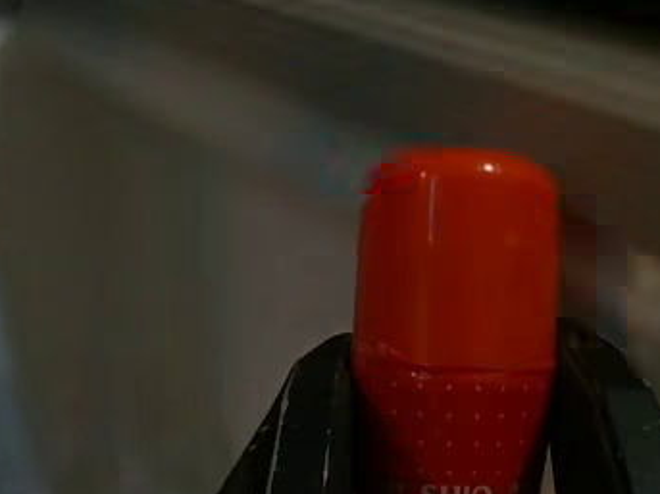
Prompt: Figure out whether point x=201, y=12 or point x=418, y=493 is nearer the camera.
Response: Point x=418, y=493 is in front.

Prompt: Do you think point x=472, y=383 or point x=603, y=248 is closer to the camera?
Response: I'd say point x=472, y=383.

Prompt: what is distance of point x=439, y=270 to the camera
I need it in cm.
Response: Maybe 8.6 cm.

Prompt: What distance is point x=609, y=35 from the camera at in cm?
Response: I'd estimate 10.9 cm.

